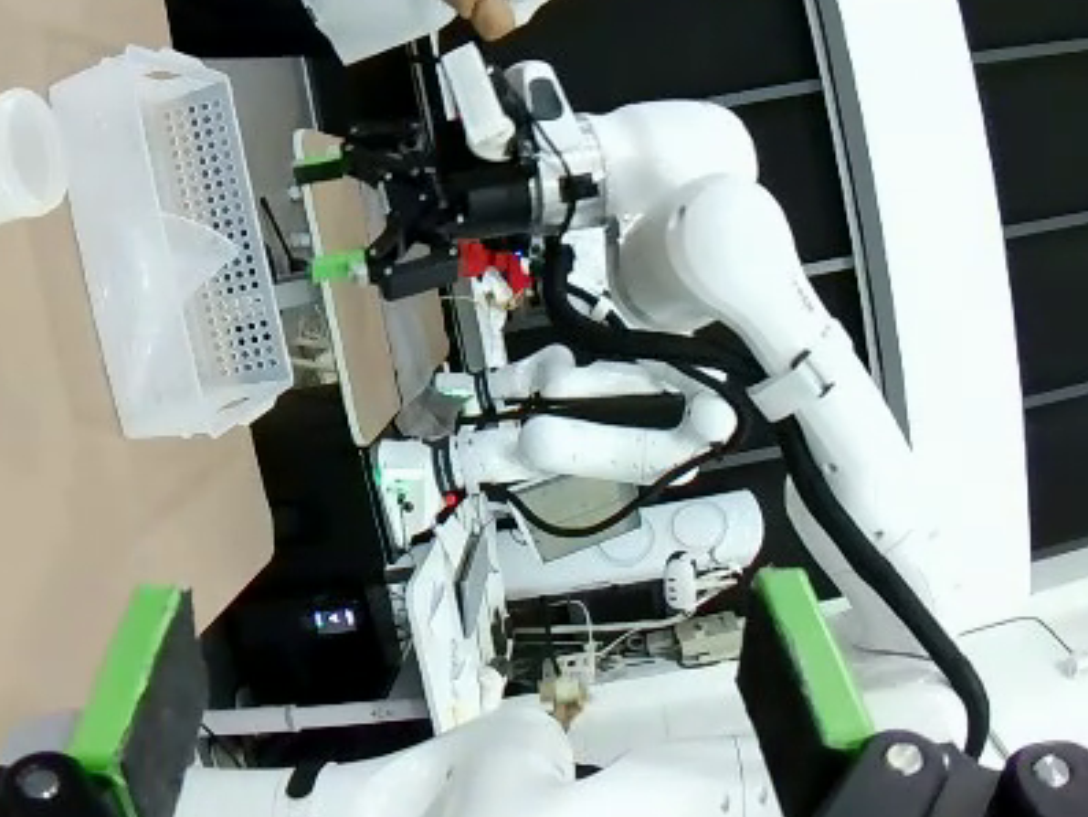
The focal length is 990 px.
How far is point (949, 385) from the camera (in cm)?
424.8
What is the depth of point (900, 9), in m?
4.14
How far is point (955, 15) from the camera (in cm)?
409.6
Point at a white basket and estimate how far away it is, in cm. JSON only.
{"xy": [220, 308], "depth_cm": 87.8}
